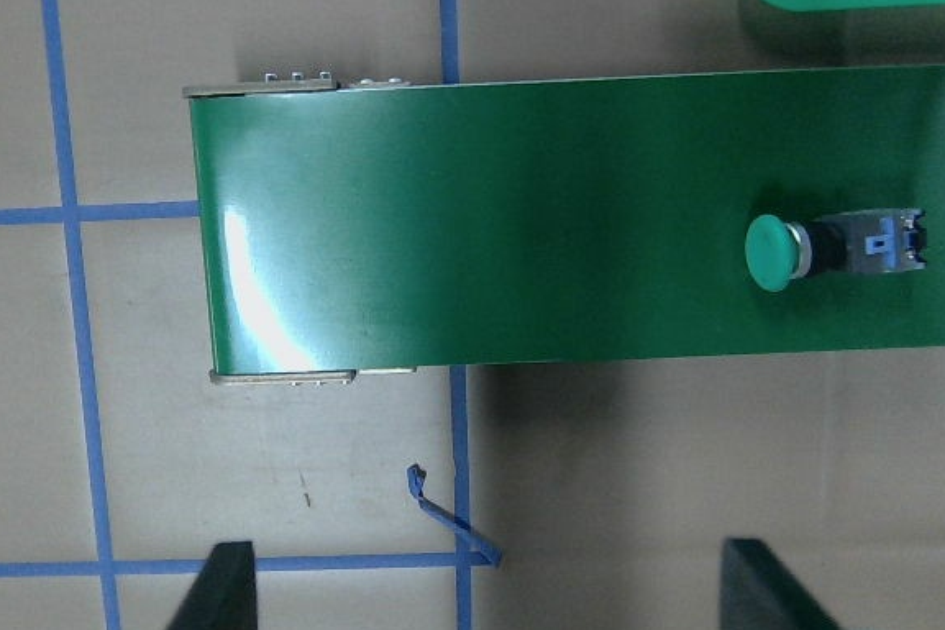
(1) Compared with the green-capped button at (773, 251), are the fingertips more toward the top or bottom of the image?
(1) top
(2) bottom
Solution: (2) bottom
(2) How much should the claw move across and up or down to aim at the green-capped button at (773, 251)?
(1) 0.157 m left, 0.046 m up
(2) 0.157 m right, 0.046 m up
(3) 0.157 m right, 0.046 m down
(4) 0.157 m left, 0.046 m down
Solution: (2) 0.157 m right, 0.046 m up
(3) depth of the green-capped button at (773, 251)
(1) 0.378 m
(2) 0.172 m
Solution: (1) 0.378 m
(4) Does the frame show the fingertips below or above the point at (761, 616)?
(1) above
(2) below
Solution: (1) above
